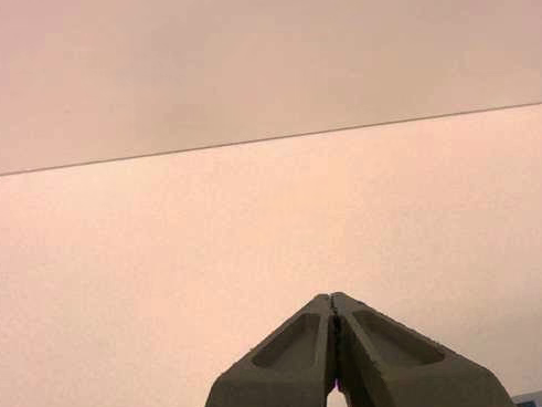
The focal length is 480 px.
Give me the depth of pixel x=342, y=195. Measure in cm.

Approx. 51.2 centimeters.

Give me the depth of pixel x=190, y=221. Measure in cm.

Approx. 49.9 centimeters.

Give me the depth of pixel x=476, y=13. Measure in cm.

Approx. 48.2 centimeters.

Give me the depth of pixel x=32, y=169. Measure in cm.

Approx. 55.1 centimeters.

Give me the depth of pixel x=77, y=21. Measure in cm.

Approx. 43.5 centimeters.

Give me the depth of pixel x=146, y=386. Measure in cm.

Approx. 39.9 centimeters.

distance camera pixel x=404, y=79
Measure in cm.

Approx. 53.0 centimeters.

